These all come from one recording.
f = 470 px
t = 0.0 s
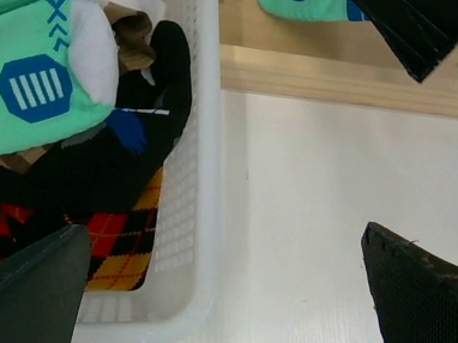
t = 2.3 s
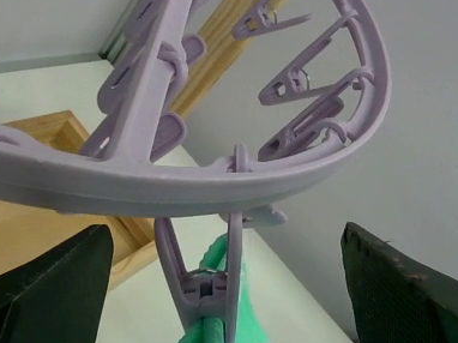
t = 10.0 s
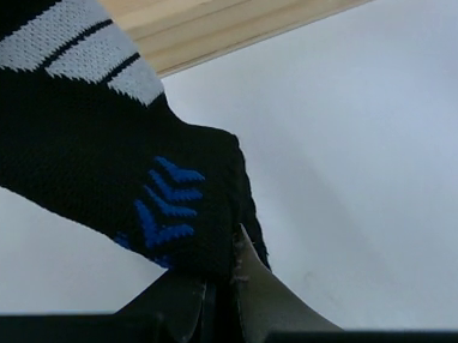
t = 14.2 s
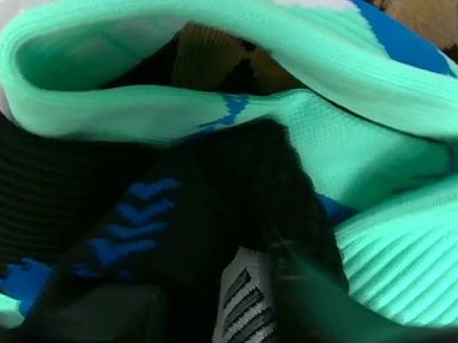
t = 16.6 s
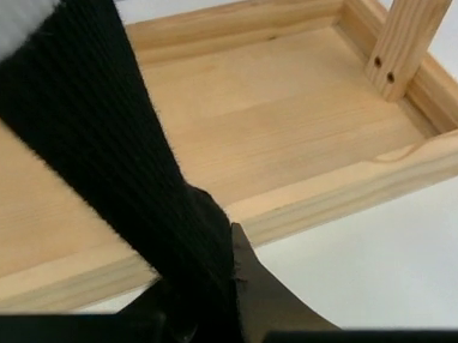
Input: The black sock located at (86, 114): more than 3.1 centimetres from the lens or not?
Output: Yes.
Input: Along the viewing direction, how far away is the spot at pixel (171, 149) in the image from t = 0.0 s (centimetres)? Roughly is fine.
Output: 33 centimetres.
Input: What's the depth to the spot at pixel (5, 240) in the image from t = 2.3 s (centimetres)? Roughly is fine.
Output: 52 centimetres.
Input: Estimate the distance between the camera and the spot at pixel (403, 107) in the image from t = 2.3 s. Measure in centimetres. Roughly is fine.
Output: 71 centimetres.
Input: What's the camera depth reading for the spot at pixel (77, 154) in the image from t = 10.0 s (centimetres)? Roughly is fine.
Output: 11 centimetres.
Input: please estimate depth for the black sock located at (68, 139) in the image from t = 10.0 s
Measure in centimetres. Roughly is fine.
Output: 11 centimetres.
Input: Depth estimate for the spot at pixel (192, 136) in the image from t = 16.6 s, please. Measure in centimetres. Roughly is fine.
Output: 43 centimetres.
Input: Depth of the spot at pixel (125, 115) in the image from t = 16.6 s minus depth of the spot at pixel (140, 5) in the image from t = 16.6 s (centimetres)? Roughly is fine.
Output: -48 centimetres.
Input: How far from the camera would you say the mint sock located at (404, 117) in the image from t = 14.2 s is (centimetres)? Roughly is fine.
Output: 11 centimetres.
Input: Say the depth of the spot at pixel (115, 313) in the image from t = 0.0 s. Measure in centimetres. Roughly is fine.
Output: 29 centimetres.
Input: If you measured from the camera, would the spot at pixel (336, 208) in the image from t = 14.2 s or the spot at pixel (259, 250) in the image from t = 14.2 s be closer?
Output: The spot at pixel (259, 250) in the image from t = 14.2 s.
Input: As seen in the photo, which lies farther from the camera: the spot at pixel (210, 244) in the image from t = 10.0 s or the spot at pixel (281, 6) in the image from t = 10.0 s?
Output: The spot at pixel (281, 6) in the image from t = 10.0 s.
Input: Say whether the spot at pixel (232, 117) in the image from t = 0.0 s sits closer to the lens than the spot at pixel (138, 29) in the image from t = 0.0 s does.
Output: No.
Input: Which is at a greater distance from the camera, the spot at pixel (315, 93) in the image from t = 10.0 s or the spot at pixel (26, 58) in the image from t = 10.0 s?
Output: The spot at pixel (315, 93) in the image from t = 10.0 s.
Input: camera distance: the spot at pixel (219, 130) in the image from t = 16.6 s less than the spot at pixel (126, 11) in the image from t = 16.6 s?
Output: Yes.
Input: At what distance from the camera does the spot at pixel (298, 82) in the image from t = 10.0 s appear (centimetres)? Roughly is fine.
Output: 34 centimetres.
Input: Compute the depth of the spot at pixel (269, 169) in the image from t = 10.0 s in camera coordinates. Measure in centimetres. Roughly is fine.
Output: 30 centimetres.
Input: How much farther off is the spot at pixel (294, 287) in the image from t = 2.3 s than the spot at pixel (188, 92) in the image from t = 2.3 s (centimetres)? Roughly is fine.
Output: 29 centimetres.
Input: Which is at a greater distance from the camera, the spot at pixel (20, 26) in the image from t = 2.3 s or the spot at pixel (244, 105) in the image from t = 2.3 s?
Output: The spot at pixel (244, 105) in the image from t = 2.3 s.
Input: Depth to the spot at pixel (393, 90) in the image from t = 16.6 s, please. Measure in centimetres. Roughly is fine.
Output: 46 centimetres.
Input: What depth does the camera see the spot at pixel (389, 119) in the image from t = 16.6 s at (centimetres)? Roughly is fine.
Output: 45 centimetres.
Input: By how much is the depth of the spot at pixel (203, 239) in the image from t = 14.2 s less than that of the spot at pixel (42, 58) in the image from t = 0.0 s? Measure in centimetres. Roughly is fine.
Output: 19 centimetres.
